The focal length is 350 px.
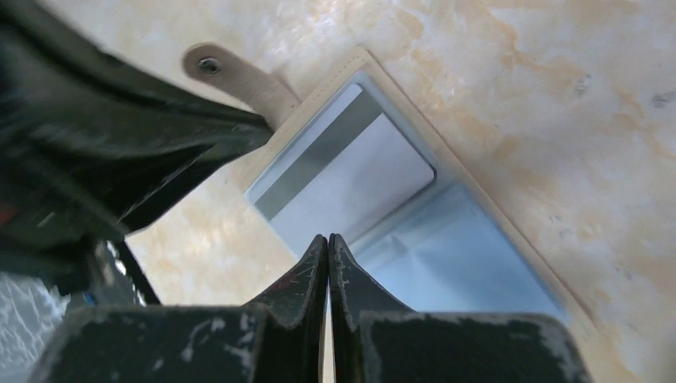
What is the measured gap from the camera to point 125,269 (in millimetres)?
268

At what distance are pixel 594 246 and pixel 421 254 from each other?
2.73 inches

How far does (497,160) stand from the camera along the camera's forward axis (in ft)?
0.471

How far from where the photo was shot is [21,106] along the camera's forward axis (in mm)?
65

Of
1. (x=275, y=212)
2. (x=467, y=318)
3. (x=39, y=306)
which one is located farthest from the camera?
(x=39, y=306)

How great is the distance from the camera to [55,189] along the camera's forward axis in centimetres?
8.5

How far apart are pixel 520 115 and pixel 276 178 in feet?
0.390

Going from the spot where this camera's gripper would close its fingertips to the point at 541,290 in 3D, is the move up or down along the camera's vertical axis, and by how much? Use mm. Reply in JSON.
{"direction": "down", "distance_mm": 21}

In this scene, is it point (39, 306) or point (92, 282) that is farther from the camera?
point (39, 306)

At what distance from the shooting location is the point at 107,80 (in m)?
0.103

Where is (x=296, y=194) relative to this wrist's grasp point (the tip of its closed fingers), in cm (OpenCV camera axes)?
(-1.8, -2.0, 3.2)

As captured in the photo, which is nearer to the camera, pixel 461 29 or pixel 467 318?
pixel 467 318

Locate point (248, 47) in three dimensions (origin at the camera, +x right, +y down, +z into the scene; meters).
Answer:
(-0.046, -0.075, 0.176)

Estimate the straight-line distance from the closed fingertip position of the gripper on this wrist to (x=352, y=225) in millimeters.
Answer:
27

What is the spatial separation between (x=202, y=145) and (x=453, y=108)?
0.107 metres

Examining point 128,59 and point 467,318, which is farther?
point 128,59

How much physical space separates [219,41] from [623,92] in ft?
0.594

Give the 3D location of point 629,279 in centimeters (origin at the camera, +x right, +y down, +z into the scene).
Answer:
(11.6, 3.4, 13.5)

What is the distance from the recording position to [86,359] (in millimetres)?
30

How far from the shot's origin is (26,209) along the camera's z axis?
0.265 feet

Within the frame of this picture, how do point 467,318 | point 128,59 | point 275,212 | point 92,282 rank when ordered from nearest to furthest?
point 467,318 < point 92,282 < point 275,212 < point 128,59

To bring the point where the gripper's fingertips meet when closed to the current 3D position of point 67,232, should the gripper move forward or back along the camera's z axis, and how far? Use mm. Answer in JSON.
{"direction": "back", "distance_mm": 47}

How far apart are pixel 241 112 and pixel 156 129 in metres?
0.052

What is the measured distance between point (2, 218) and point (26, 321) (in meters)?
0.377

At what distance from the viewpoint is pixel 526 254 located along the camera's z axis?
14.8 cm

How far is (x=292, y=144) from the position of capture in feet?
0.581

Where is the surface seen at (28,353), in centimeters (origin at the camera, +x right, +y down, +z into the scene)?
(-32.9, 16.9, 36.2)
